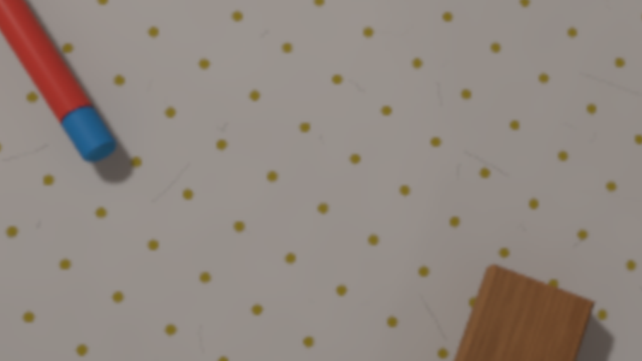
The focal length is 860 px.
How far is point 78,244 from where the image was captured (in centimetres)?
27.6

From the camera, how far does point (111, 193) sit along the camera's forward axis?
0.278 m

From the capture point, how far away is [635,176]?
0.271 metres

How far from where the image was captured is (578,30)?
0.280 metres

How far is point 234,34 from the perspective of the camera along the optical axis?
28.4cm

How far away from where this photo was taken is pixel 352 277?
0.886 ft

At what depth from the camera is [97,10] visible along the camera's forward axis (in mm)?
287
